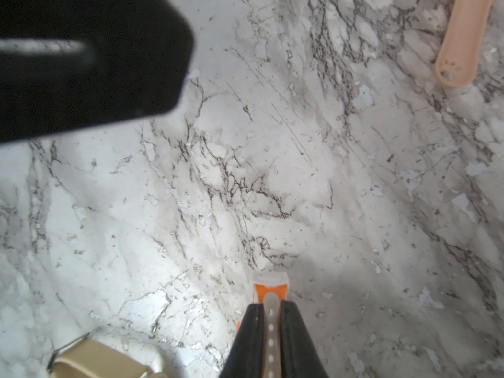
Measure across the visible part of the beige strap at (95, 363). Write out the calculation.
Actual size ≈ 4.4 cm
Edge pixels: (54, 363), (139, 363)
Apparent size = 139 - 54 = 85 px
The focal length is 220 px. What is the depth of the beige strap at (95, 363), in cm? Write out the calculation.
Depth = focal length * actual size / apparent size = 220 * 4.4 / 85 = 11.4 cm
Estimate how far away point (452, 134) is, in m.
0.14
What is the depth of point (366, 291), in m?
0.13
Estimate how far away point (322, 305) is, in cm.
12.8
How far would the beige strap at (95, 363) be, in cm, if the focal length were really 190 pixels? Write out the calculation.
Depth = focal length * actual size / apparent size = 190 * 4.4 / 85 = 9.8 cm
